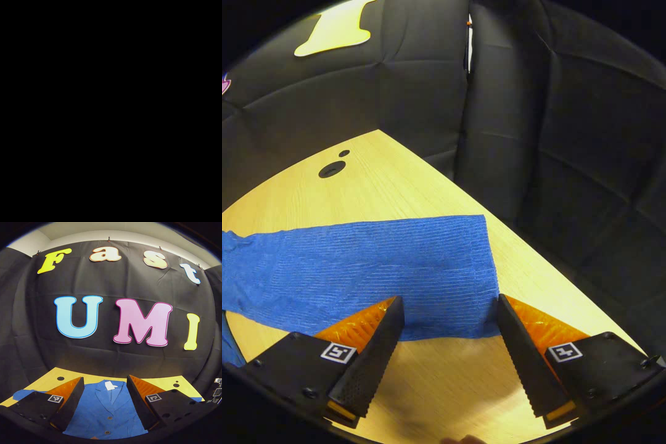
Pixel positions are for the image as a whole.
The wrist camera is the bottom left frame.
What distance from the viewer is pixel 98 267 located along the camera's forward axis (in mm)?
527

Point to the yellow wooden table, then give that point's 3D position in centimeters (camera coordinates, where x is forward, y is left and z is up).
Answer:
(51, 380), at (50.9, 40.0, -37.2)

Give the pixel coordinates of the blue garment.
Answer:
[108,413]

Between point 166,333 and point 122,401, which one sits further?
point 166,333

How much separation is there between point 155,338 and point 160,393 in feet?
1.817

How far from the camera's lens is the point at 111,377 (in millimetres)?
685

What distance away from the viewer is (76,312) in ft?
1.954

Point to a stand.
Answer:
(220,391)

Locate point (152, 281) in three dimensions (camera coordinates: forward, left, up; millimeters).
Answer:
(517, -272, 373)

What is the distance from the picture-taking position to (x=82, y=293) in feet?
1.871

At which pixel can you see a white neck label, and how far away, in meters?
[109, 385], 0.530 meters

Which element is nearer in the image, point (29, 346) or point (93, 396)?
point (93, 396)

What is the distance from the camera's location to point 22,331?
0.596 meters

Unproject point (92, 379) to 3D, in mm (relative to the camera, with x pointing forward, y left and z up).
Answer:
(624, 127, -379)

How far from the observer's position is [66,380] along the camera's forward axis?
0.563m

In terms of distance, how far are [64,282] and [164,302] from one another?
682mm

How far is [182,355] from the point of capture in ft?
1.816

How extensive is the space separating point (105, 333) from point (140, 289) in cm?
38.1

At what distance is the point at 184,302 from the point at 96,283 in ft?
1.966

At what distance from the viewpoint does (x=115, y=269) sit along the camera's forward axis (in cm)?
52.3

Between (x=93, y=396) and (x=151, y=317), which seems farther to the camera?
(x=151, y=317)
